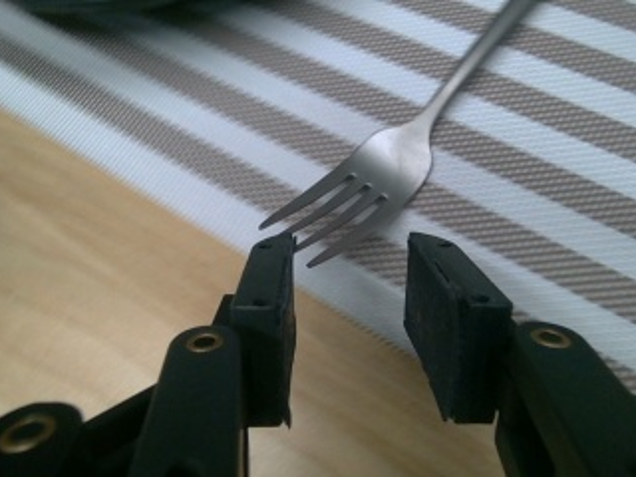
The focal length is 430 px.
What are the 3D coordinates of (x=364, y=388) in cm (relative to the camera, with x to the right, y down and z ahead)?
(1.3, 4.0, 11.6)

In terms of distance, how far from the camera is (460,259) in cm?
8.5

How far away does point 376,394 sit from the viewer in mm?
115

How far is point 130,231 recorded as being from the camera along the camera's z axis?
138mm

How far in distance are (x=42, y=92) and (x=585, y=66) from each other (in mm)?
192

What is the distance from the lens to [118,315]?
13.0 centimetres

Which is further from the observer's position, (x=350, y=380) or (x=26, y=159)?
(x=26, y=159)

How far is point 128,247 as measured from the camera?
137 mm

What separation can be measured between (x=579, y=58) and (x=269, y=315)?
13.6 cm

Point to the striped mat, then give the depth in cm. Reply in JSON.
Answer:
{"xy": [591, 150], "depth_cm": 13.0}

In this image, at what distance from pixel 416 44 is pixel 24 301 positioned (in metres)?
0.154

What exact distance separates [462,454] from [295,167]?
0.094 m

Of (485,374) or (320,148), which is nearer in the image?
(485,374)

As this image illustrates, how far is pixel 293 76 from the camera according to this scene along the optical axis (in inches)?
5.91

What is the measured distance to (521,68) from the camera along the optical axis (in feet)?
0.464

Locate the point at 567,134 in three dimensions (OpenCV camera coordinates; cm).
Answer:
(7.7, -3.2, 13.2)

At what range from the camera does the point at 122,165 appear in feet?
0.481
